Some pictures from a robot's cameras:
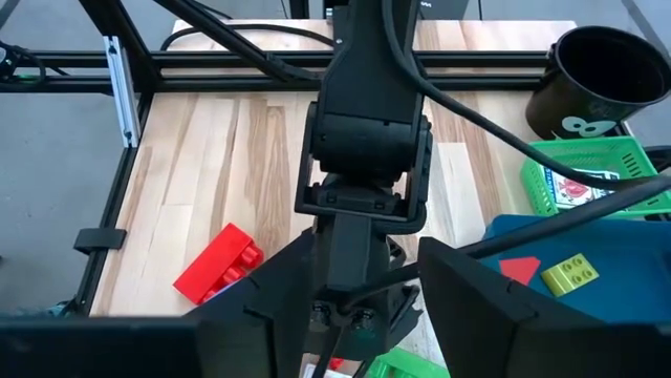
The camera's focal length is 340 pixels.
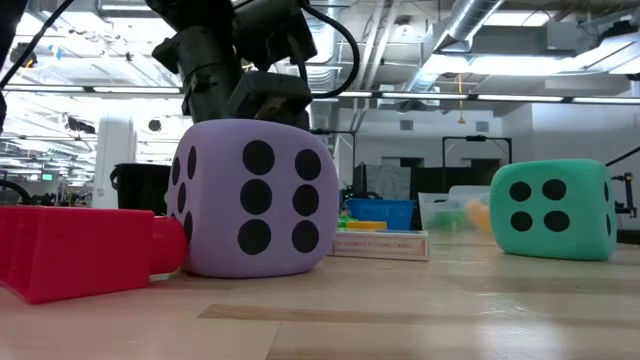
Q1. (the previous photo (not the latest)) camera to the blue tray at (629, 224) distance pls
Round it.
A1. 0.41 metres

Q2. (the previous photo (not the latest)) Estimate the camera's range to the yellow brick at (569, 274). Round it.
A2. 0.41 metres

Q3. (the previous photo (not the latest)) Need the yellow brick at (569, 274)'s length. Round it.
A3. 0.06 metres

